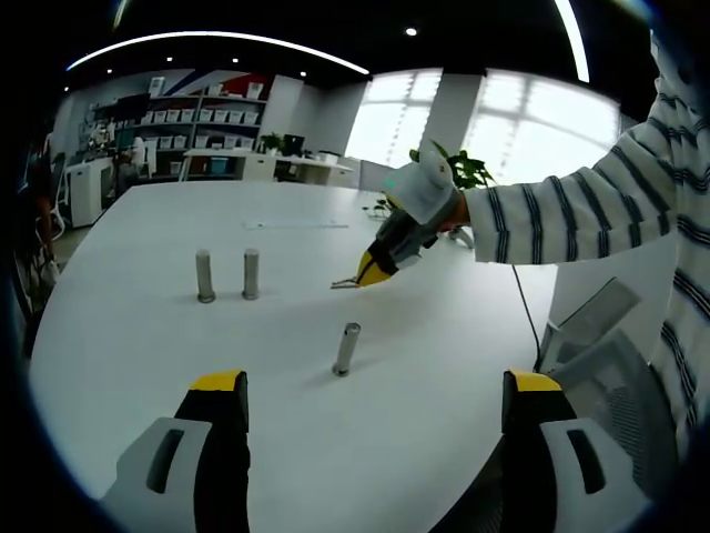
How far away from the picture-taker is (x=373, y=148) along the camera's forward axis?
11.533 ft

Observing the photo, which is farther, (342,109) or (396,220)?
(342,109)

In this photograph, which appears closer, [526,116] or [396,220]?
[396,220]

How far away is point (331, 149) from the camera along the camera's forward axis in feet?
14.15

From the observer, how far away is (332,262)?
440 mm

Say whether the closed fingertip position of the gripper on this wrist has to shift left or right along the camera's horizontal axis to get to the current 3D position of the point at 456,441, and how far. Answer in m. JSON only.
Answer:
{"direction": "right", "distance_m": 0.081}

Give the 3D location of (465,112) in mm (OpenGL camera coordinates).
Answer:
(1124, 1903, -2189)

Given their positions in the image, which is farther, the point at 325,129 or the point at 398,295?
the point at 325,129

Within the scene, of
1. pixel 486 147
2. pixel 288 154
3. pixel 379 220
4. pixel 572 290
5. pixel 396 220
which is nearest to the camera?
pixel 396 220

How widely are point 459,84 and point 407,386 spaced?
3309 mm

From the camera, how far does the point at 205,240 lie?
373 mm

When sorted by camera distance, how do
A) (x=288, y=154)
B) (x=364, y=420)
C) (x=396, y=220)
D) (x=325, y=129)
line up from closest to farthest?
(x=364, y=420) → (x=396, y=220) → (x=288, y=154) → (x=325, y=129)

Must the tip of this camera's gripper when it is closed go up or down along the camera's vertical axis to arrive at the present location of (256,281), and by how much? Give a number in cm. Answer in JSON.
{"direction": "up", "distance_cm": 4.6}

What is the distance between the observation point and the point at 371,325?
31.1cm

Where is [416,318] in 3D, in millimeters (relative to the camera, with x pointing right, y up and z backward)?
(70, -72, -358)

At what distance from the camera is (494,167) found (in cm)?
214.8

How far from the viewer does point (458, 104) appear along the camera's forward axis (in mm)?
2223

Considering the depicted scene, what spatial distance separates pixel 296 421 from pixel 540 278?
1.09 metres

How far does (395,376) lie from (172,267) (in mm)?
364

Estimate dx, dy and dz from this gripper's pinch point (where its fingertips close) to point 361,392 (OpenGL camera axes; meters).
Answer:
(-0.014, -0.062, -0.098)

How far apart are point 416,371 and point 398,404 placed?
5.7cm

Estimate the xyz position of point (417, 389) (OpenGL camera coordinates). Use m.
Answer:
(0.051, -0.129, -0.234)

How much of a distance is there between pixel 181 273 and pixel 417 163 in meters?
0.36

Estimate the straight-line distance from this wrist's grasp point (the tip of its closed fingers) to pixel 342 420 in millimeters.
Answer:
103

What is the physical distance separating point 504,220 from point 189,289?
0.43 meters

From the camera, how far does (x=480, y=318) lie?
16.08 inches

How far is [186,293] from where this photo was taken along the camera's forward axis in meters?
0.24
